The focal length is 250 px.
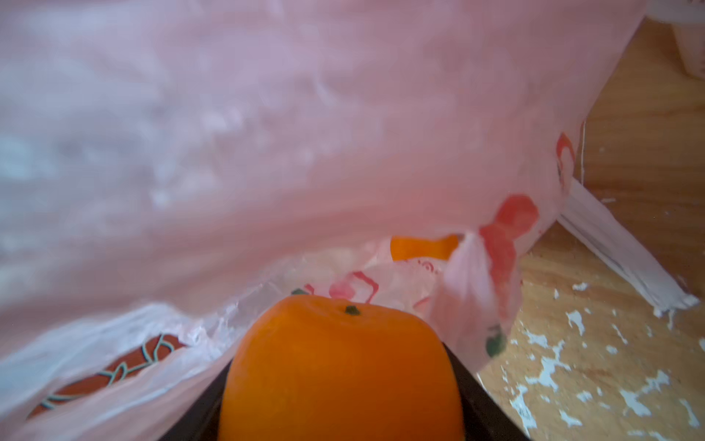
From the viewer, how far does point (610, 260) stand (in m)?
0.227

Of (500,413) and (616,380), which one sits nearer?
(500,413)

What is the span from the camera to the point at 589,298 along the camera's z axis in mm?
229

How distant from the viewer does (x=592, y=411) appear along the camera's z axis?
0.679 ft

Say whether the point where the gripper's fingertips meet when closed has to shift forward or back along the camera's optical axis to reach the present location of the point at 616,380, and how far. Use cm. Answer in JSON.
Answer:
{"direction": "forward", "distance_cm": 10.9}

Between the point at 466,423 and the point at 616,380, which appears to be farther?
the point at 616,380

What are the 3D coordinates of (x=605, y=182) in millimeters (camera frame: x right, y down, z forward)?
(261, -30, 247)

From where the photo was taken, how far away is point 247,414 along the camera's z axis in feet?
0.200

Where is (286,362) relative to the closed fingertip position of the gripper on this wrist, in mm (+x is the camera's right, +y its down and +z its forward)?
(-14, -19, -39)

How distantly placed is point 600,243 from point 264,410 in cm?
31.7

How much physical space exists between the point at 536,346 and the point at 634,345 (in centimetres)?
6.7

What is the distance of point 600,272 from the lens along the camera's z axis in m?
0.229

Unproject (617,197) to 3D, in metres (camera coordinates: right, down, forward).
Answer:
(0.263, -0.016, 0.238)

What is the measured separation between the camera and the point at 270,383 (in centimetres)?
6.3

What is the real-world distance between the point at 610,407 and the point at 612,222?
0.148 m

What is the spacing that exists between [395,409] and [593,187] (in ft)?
1.041

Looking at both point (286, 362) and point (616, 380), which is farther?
point (616, 380)

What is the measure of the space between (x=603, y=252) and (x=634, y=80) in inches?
6.99

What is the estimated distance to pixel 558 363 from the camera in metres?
0.228

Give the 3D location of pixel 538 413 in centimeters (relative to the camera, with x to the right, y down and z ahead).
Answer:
(17.8, 17.0, 22.6)

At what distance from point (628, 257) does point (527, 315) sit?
96 mm

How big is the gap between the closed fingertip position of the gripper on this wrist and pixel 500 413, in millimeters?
52

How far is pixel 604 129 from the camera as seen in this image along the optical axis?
26.2 centimetres

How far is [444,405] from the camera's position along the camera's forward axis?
6.2cm
